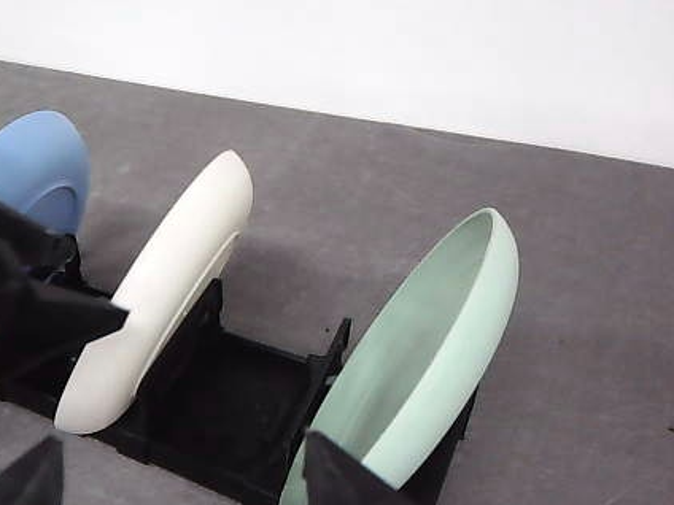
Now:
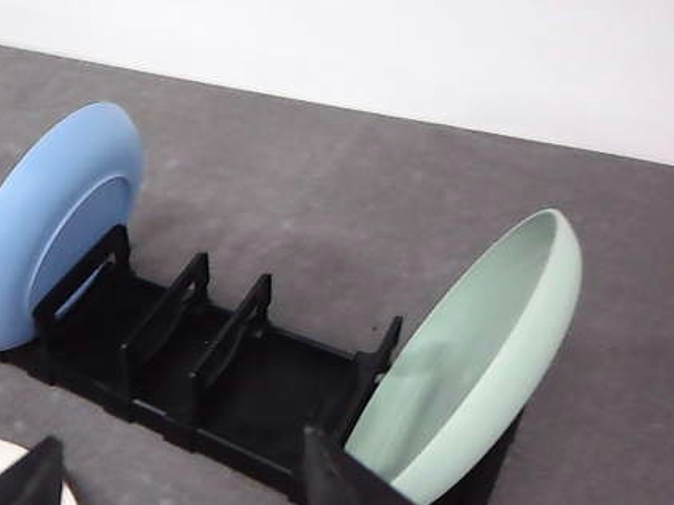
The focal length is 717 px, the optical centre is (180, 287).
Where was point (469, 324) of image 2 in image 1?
[417, 324]
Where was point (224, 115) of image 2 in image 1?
[176, 119]
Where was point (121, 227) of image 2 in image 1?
[70, 237]
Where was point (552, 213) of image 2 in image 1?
[490, 212]
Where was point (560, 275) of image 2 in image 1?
[496, 273]
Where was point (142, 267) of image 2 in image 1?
[93, 277]
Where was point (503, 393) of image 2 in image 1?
[441, 395]
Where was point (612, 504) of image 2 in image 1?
[562, 497]
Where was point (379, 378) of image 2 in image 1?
[330, 381]
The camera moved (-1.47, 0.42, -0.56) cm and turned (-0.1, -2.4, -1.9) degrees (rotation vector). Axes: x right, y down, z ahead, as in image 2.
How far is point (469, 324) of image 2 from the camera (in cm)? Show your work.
Same point in image 1: (417, 324)
Lens distortion: small
With the camera's turn undone = (417, 324) rotated by (0.1, 2.4, 1.9) degrees = (449, 332)
Disparity in x = 449 - 469 = -20 px
Pixels from centre = 449 - 180 = 269 px
Depth = (focal length × move right - pixels from centre × move ahead) / disparity = (717 × (-1.47) - 269 × (-0.56)) / (-20) = (-1053.99 - (-150.64)) / (-20) = -903.35 / (-20) = 45.2 cm
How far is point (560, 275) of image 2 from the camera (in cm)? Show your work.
Same point in image 1: (496, 273)
Lens distortion: small
With the camera's turn undone = (496, 273) rotated by (0.1, 2.4, 1.9) degrees = (533, 283)
Disparity in x = 533 - 560 = -27 px
Pixels from centre = 533 - 180 = 353 px
Depth = (focal length × move right - pixels from centre × move ahead) / disparity = (717 × (-1.47) - 353 × (-0.56)) / (-27) = (-1053.99 - (-197.68)) / (-27) = -856.31 / (-27) = 31.7 cm
